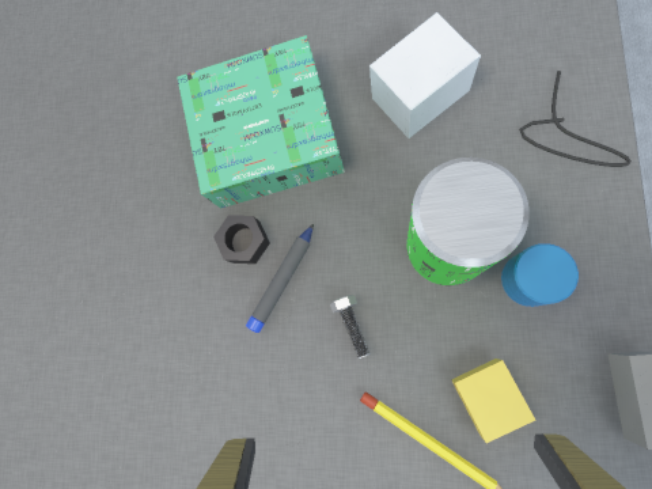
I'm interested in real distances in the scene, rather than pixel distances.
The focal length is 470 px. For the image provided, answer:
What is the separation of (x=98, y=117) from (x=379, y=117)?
274 mm

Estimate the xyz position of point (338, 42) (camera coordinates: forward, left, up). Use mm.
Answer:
(436, -12, 187)

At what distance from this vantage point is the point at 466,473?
0.350m

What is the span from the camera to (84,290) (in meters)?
0.428

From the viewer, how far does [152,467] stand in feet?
1.280

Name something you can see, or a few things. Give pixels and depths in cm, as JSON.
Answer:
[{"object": "cylinder", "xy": [539, 276], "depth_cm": 33.3}, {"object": "can", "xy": [465, 220], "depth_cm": 26.9}, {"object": "bolt", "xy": [351, 322], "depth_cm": 37.6}, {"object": "pencil", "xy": [429, 442], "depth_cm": 35.6}, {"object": "nut", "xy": [230, 234], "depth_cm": 40.7}, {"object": "block", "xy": [493, 400], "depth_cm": 34.1}]

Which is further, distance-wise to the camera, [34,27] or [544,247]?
[34,27]

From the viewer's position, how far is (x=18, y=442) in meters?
0.411

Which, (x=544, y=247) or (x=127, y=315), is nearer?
(x=544, y=247)

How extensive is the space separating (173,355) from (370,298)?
0.581 feet

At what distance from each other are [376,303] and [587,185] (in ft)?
0.642

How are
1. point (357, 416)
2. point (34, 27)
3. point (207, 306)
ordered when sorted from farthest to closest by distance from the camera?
1. point (34, 27)
2. point (207, 306)
3. point (357, 416)

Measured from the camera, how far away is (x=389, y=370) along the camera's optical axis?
0.378 metres

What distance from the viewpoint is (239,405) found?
389 millimetres

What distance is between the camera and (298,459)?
1.231 feet

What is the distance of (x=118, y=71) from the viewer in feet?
1.525

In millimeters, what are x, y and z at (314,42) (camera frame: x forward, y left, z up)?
(440, 11, 189)

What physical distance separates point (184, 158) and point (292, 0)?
0.184 m
